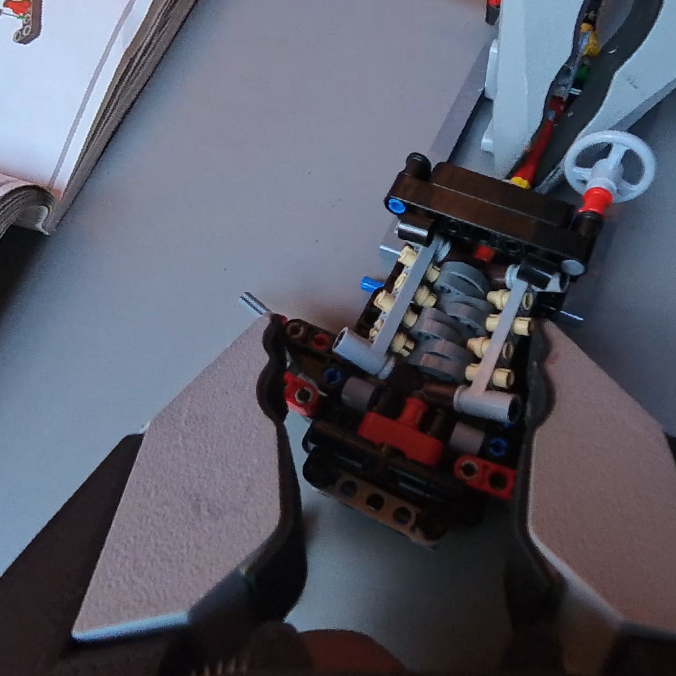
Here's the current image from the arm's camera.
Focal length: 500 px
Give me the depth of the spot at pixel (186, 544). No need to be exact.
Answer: 7 centimeters
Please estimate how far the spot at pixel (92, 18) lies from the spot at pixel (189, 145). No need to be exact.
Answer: 6 centimeters
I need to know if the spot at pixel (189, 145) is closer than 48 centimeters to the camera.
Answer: yes
